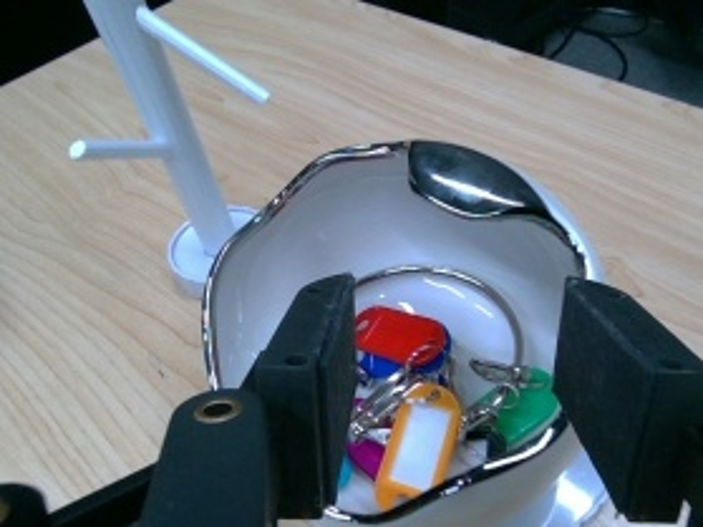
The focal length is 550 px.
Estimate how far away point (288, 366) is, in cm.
7.5
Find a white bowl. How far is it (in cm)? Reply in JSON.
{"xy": [474, 243], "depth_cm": 22.3}
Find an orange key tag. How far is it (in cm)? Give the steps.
Pixel: (422, 440)
Opposite edges: (388, 439), (448, 458)
Apparent span = sqrt((448 - 388)^2 + (458 - 439)^2) = 63 px
Physical span ≈ 2.1 cm
Depth = focal length * physical span / apparent span = 550 * 2.1 / 63 = 18.3 cm
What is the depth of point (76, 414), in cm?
25.6
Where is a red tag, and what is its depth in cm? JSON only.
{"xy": [396, 334], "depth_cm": 21.9}
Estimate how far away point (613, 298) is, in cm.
9.5
